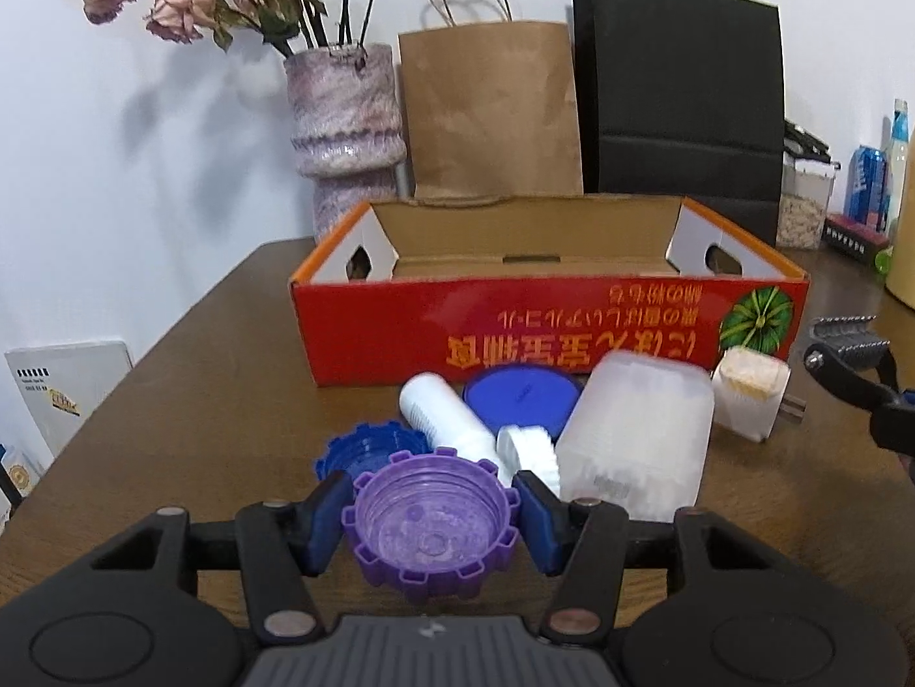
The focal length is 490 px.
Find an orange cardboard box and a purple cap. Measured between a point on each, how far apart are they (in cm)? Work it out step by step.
Orange cardboard box: pixel (456, 292), depth ≈ 26.4 cm
Purple cap: pixel (427, 525), depth ≈ 13.8 cm
Offset across the image ≈ 8.7 cm
Depth offset = 26.4 - 13.8 = 12.6 cm
Straight-line distance = sqrt(offset across the image^2 + depth offset^2) = sqrt(8.7^2 + 12.6^2) = 15.3 cm
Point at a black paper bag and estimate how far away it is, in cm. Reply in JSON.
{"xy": [677, 68], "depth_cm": 42.3}
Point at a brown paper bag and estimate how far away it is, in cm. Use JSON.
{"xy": [489, 92], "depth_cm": 50.0}
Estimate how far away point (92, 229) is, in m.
0.667
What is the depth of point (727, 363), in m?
0.237
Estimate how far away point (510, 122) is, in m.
0.510
